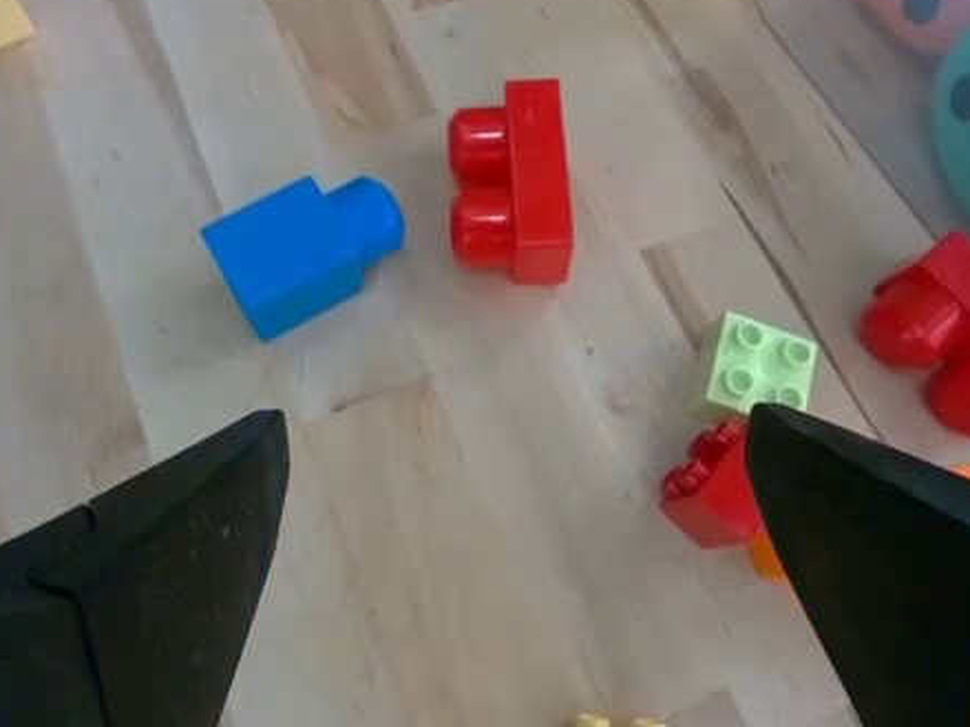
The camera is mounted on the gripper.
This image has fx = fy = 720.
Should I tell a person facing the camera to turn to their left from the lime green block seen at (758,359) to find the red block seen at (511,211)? no
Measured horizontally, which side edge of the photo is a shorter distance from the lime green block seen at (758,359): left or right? right
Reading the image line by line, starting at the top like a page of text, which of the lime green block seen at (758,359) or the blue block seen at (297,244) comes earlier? the blue block
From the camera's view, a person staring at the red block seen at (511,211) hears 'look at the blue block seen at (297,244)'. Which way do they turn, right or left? left
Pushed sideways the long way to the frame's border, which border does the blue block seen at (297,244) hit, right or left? right
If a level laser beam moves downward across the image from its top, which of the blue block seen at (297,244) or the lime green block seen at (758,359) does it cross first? the blue block
